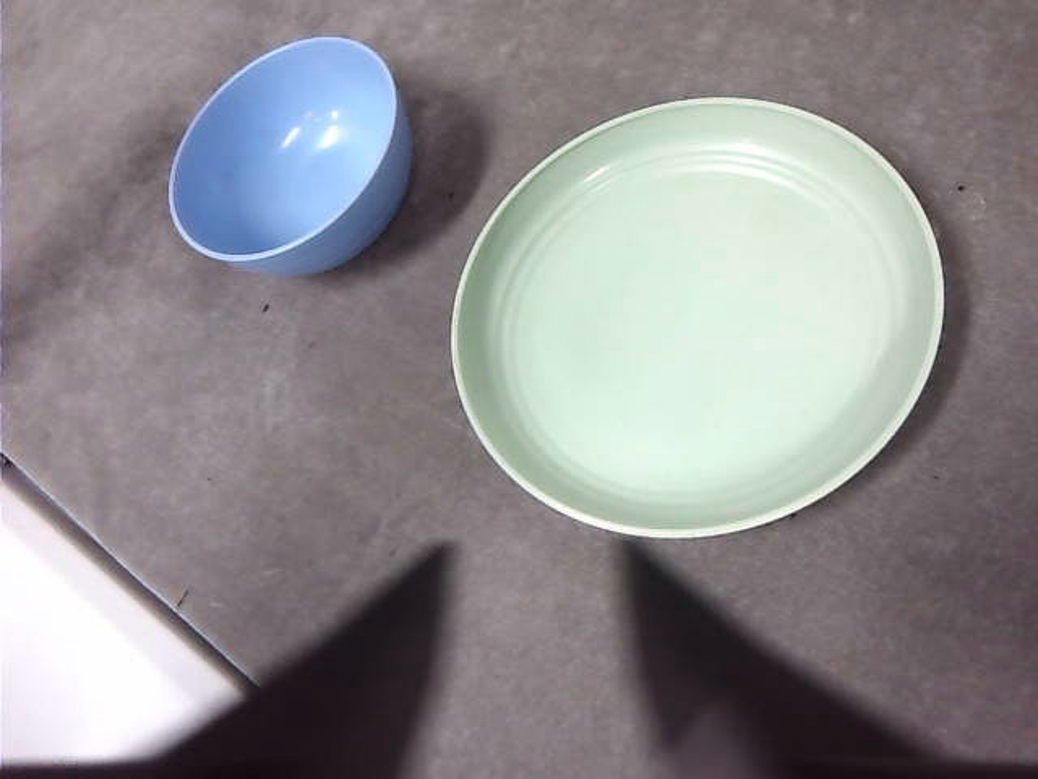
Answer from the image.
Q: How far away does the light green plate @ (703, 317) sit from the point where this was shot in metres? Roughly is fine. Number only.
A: 0.32
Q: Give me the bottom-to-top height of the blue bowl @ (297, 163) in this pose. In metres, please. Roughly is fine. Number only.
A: 0.06
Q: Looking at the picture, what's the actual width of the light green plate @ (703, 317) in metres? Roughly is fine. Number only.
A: 0.20
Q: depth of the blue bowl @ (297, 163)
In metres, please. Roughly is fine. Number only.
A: 0.43
